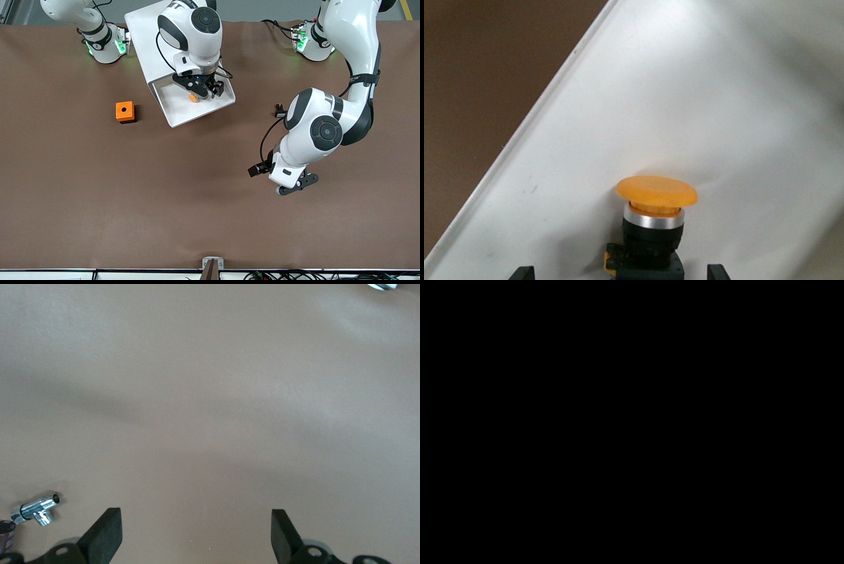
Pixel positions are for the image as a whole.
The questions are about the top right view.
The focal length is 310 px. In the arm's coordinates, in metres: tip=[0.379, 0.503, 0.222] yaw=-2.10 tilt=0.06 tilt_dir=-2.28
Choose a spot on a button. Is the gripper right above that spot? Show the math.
Button: at (650, 261)
Where the gripper would land: (621, 271)
Gap right in the image ≈ 0.014 m
Gap up in the image ≈ 0.016 m
Image right, in the arm's axes = (cos(yaw), sin(yaw)) = (cos(-2.10), sin(-2.10)) = (-0.505, -0.863)
Image up, in the arm's axes = (-sin(yaw), cos(yaw)) = (0.863, -0.505)
Move = gap right × image right + gap up × image up = 0.014 × (-0.505, -0.863) + 0.016 × (0.863, -0.505) = (0.007, -0.020) m
Target = tip + move = (0.379, 0.503) + (0.007, -0.020) = (0.386, 0.483) m
Distance to move = √(0.007² + (-0.020)²) = 0.021 m
Lined up (within 0.02 m)? 0.021 ≥ 0.02, so no
